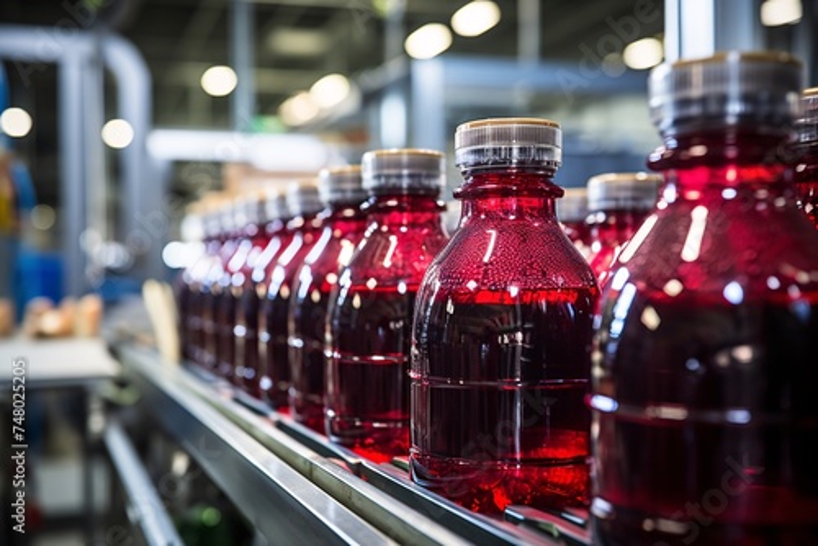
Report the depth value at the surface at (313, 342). Somewhere near 78.3 cm.
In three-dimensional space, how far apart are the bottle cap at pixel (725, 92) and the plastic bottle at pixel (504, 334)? Roughly 14.1 cm.
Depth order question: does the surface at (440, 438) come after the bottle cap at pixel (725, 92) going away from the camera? yes
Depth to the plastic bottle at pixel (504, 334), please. Around 58.7 cm.
